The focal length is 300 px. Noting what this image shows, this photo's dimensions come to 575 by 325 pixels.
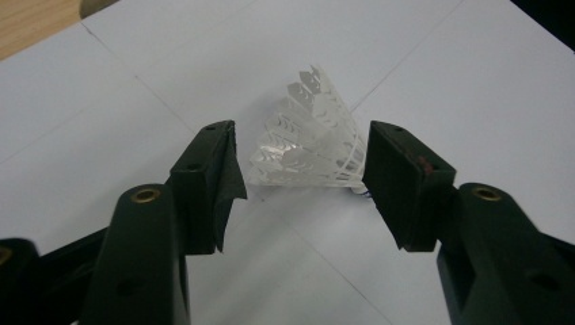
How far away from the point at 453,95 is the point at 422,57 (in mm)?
36

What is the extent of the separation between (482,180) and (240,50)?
17.8 cm

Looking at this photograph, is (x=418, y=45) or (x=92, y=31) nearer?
(x=92, y=31)

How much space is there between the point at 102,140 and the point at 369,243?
0.505ft

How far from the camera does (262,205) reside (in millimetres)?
159

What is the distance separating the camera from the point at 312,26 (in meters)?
0.207

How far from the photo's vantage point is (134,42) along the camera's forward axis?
17.5 cm

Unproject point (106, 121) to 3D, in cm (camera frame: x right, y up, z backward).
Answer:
(-9.7, 2.2, -15.7)

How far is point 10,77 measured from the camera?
0.154 m

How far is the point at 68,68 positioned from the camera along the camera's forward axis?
162 mm

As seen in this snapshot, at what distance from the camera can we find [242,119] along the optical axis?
17.3 centimetres

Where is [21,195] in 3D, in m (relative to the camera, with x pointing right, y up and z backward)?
(-0.126, -0.016, -0.138)

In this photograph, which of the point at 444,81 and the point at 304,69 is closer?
the point at 304,69

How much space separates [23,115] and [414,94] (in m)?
0.231

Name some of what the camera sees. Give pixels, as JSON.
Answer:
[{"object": "loose shuttlecock", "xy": [312, 142]}]

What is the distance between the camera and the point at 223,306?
139mm

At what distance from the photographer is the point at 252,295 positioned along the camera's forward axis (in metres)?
0.143

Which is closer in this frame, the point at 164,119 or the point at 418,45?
the point at 164,119
